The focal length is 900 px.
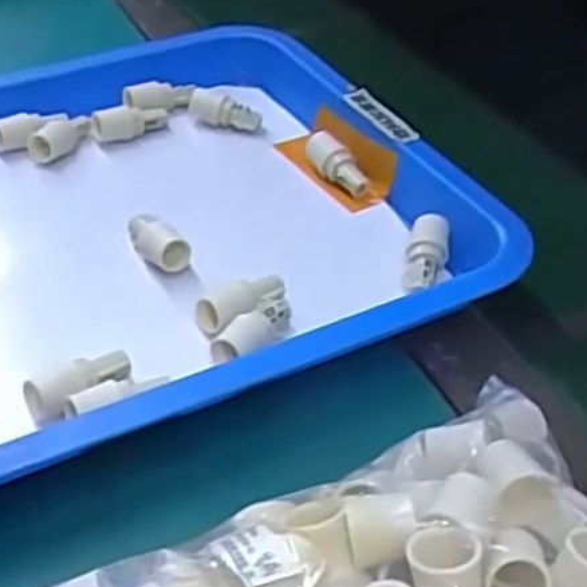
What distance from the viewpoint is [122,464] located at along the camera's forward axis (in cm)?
42.0

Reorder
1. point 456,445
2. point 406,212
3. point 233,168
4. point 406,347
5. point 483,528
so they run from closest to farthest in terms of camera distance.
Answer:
point 483,528
point 456,445
point 406,347
point 406,212
point 233,168

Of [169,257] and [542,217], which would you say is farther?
[542,217]

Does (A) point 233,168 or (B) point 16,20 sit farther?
(B) point 16,20

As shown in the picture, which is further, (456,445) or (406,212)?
(406,212)

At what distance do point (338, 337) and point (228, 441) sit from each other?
73mm

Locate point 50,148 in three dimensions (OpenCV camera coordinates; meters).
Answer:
(-0.160, -0.096, 0.581)

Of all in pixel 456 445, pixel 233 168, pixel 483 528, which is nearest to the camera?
pixel 483 528

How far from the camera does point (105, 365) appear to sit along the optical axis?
431mm

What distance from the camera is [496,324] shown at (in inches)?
19.35

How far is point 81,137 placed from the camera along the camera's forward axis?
602 millimetres

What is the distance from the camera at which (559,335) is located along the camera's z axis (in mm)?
498

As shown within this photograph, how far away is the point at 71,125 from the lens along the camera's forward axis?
59.7cm

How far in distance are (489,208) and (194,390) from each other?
0.198 m

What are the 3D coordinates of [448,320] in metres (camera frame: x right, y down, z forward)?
(0.083, 0.015, 0.484)

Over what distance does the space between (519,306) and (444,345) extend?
0.215 feet

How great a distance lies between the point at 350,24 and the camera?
2.645ft

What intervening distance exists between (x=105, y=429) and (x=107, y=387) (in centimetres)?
4.2

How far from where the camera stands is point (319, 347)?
0.417 metres

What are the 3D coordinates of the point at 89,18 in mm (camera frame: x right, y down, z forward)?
(-201, -271, 869)

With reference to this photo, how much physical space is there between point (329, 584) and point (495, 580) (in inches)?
2.07

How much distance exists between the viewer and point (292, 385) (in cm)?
44.7

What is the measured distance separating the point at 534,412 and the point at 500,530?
0.256 ft
